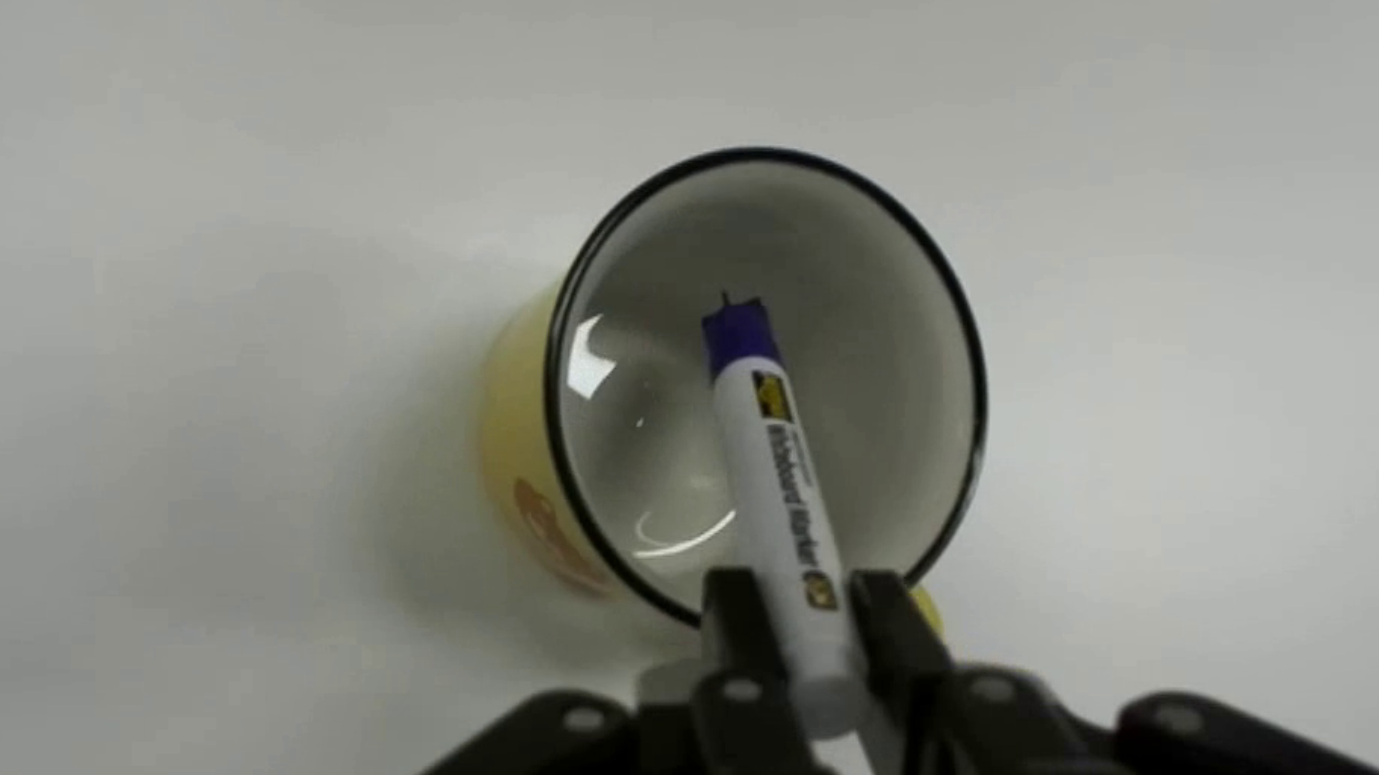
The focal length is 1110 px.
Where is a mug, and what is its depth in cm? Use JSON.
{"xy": [756, 221], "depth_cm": 23.1}
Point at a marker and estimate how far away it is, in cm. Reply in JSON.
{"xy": [789, 551], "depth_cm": 16.8}
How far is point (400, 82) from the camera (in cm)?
27.5
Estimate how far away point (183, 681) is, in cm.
25.9
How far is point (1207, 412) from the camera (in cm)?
35.9
